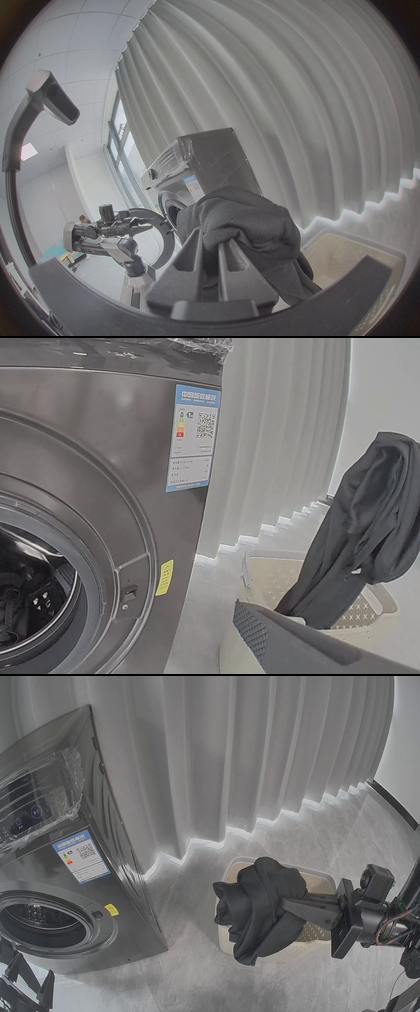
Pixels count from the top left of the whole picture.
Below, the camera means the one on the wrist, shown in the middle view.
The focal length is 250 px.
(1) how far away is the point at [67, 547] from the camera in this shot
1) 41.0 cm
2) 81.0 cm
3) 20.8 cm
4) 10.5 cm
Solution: 3)
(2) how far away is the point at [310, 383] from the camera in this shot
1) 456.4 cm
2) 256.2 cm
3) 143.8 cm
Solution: 3)
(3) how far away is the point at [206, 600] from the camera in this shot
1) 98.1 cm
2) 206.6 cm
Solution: 1)
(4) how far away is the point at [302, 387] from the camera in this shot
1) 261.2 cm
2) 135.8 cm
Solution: 2)
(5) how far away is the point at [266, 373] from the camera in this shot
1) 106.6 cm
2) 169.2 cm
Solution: 1)
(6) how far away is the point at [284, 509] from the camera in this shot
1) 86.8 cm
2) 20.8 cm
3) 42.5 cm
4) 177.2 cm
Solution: 4)
